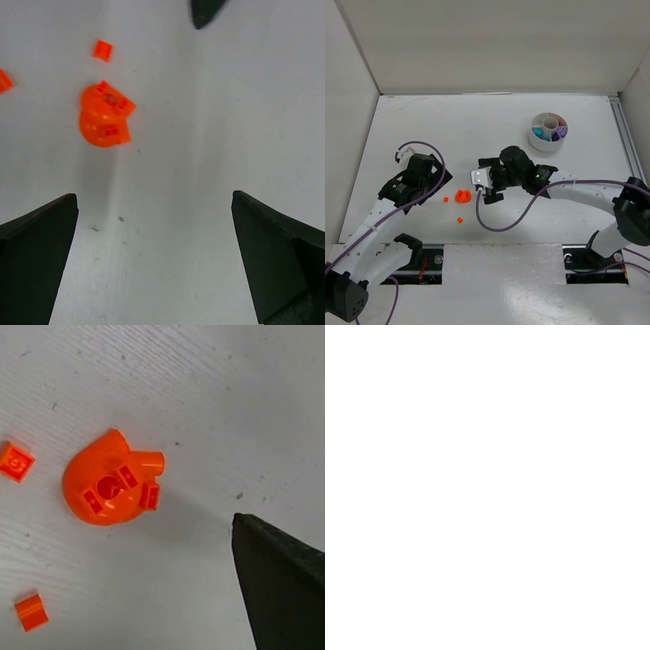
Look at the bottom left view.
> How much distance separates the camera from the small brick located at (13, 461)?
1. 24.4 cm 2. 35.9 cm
1. 24.4 cm
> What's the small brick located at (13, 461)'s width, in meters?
0.018 m
